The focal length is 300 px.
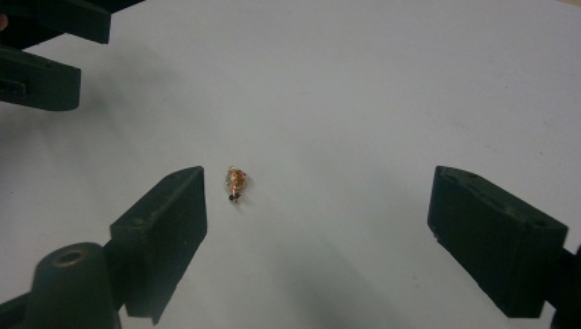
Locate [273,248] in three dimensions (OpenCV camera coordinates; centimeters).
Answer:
(-0.8, 4.2, 14.9)

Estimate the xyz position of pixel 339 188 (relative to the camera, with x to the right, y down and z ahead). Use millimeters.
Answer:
(27, 14, 165)

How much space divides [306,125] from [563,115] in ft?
0.511

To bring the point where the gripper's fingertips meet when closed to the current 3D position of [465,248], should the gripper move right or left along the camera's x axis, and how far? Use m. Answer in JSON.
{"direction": "right", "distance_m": 0.040}

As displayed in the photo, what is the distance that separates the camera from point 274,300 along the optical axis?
0.134 m

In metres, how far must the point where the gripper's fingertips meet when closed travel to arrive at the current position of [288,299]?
0.059

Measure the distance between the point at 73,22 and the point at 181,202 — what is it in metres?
0.209

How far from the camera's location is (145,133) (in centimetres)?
20.8

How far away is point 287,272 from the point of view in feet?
0.463

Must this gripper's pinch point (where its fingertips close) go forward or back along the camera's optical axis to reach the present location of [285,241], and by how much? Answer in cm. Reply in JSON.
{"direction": "forward", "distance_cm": 3.8}

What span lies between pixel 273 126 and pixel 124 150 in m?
0.102

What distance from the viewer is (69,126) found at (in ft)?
0.721

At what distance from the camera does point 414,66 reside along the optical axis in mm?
221

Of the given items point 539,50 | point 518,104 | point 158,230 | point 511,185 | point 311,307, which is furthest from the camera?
point 539,50

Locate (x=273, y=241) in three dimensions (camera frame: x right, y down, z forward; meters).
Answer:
(-0.008, 0.039, 0.151)

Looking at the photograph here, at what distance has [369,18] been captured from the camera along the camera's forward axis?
26.7 cm

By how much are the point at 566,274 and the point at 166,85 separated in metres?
0.251

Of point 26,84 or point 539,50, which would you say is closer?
point 26,84

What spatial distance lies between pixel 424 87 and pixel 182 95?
177mm

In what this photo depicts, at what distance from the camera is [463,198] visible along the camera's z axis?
0.267ft

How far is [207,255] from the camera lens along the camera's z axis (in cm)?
15.0

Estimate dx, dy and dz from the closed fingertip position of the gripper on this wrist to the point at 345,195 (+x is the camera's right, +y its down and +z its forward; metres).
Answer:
(0.022, 0.010, 0.050)

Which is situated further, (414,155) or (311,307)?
(414,155)

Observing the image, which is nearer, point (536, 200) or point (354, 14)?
point (536, 200)

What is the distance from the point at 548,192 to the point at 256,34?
24.1 cm

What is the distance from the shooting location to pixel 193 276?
0.144m

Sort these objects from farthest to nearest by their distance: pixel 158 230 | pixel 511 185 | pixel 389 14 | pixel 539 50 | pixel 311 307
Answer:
pixel 389 14 > pixel 539 50 > pixel 511 185 > pixel 311 307 > pixel 158 230
